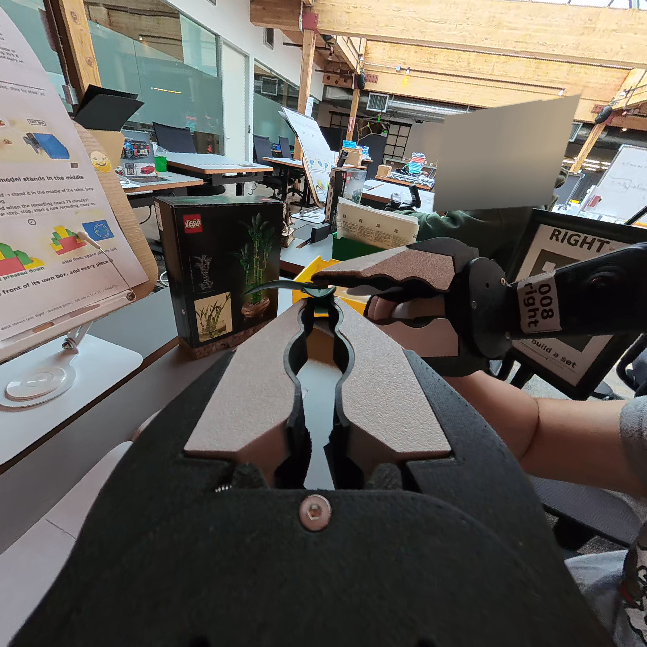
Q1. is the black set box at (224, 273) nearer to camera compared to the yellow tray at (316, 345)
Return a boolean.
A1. true

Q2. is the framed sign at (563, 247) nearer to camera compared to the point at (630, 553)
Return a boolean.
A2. false

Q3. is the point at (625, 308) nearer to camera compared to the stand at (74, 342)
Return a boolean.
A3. true

